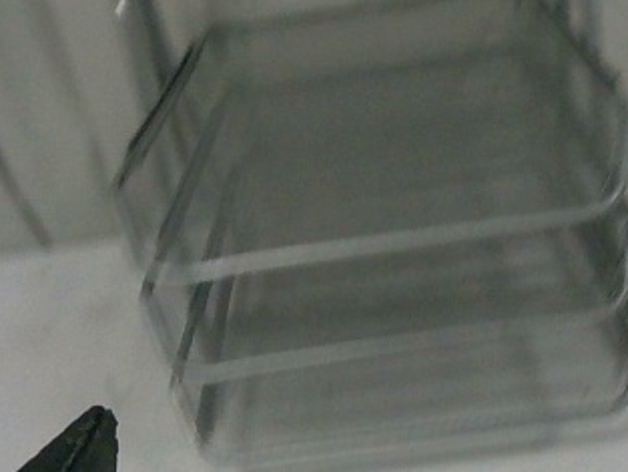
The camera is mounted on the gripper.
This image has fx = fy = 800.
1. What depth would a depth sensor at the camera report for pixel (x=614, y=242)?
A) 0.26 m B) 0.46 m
B)
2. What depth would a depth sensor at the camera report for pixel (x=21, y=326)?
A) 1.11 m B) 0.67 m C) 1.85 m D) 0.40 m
B)
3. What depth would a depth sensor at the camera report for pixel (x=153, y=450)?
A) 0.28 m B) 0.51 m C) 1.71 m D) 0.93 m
B)
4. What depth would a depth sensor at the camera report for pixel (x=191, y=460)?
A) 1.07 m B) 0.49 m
B)
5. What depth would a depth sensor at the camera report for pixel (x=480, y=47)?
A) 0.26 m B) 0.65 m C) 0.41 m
B)
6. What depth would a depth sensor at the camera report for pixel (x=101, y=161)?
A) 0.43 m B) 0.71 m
B)
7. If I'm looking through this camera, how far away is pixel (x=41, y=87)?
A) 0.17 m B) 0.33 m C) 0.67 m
C)
